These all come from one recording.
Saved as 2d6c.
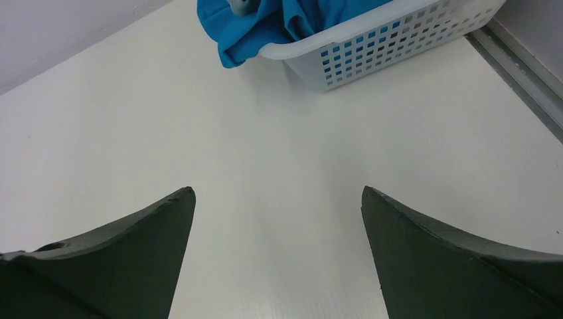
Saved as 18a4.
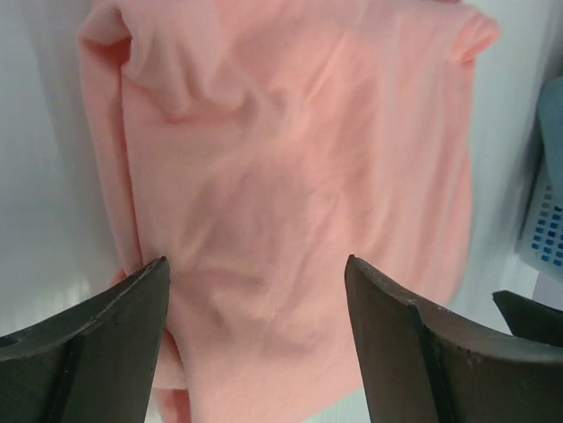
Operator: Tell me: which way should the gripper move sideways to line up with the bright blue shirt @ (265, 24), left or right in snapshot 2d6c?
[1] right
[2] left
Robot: 2
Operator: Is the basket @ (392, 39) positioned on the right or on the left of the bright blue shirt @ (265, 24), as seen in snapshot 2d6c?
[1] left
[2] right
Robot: 2
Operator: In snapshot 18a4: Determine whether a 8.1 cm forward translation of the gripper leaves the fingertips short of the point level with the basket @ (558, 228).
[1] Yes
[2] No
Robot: 1
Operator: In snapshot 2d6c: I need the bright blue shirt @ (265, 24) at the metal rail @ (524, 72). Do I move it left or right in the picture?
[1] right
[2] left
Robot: 1
